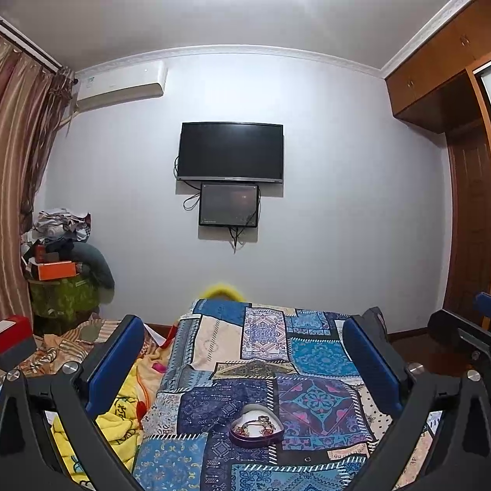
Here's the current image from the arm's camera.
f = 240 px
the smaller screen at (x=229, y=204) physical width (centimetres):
39.1
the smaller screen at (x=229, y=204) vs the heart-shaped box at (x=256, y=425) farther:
smaller screen
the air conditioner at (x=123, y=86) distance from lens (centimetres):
139.8
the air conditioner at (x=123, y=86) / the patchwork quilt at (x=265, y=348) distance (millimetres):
2060
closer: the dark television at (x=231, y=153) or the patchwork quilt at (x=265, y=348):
patchwork quilt
